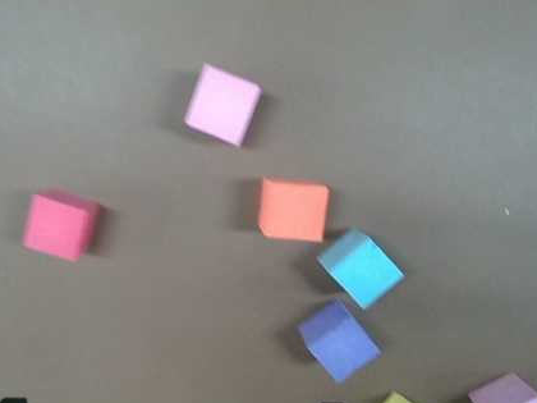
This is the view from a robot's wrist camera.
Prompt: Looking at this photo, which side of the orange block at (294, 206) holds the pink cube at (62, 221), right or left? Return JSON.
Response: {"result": "left"}

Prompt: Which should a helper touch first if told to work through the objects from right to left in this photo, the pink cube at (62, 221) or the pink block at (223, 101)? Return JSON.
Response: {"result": "the pink block"}

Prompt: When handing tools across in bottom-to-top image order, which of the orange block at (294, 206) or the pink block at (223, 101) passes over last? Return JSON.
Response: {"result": "the pink block"}

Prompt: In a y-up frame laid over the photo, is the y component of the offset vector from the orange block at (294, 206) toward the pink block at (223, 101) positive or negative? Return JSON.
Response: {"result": "positive"}

